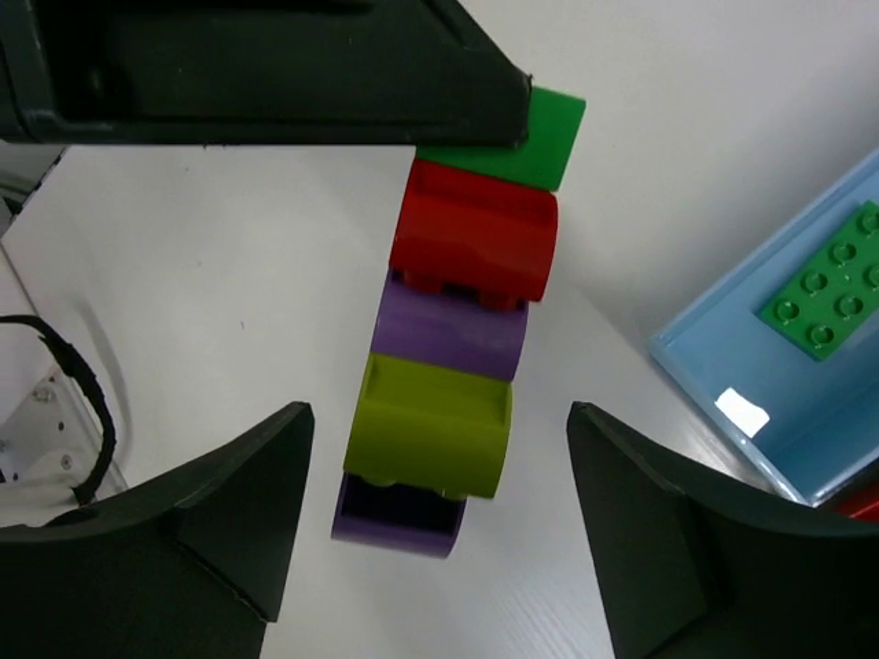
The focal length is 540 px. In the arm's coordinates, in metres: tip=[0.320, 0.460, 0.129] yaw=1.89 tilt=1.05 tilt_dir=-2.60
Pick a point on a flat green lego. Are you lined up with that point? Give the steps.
Flat green lego: at (824, 282)
Spot straight below the gripper: (439, 414)
Offset right in the picture ≈ 0.126 m
Offset up in the picture ≈ 0.054 m
Picture right, in the arm's axes = (cos(yaw), sin(yaw)) = (cos(1.89), sin(1.89)) = (-0.314, 0.949)
Picture up, in the arm's axes = (-sin(yaw), cos(yaw)) = (-0.949, -0.314)
Move = offset right * picture right + offset up * picture up = 0.126 * (-0.314, 0.949) + 0.054 * (-0.949, -0.314) = (-0.091, 0.103) m
Target = tip + move = (0.320, 0.460) + (-0.091, 0.103) = (0.229, 0.563) m
Distance to move = sqrt((-0.091)^2 + 0.103^2) = 0.137 m
Lined up (within 0.02 m)? 0.137 >= 0.02, so no
